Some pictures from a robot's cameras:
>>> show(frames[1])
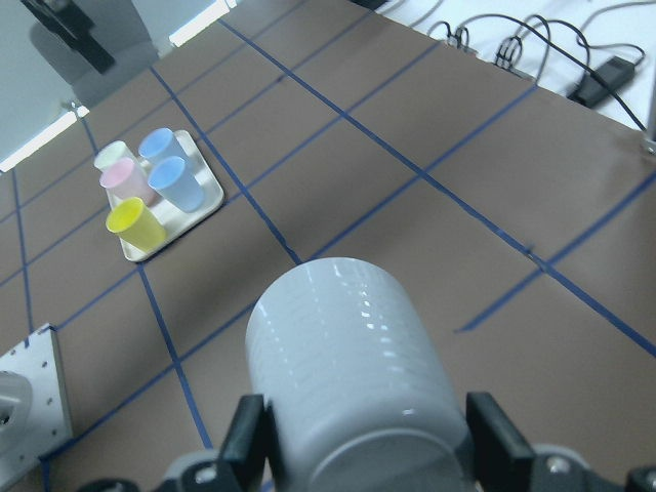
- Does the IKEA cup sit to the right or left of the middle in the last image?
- left
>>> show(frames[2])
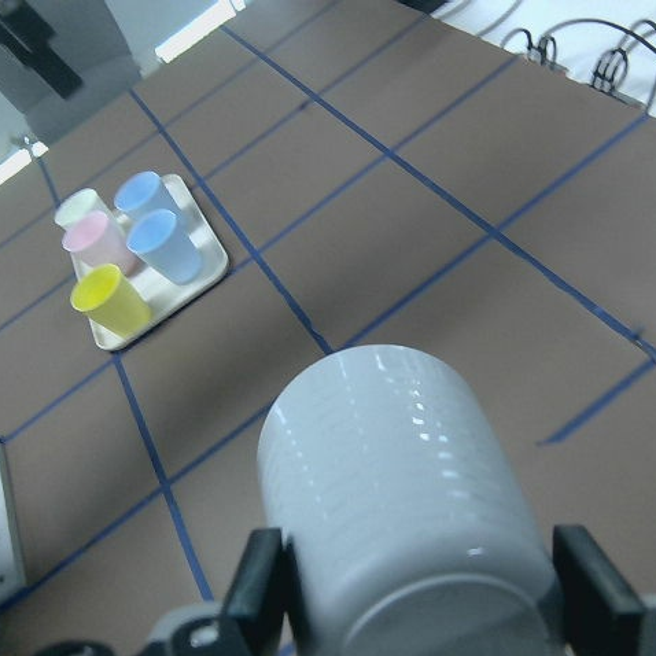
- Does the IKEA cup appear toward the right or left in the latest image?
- left
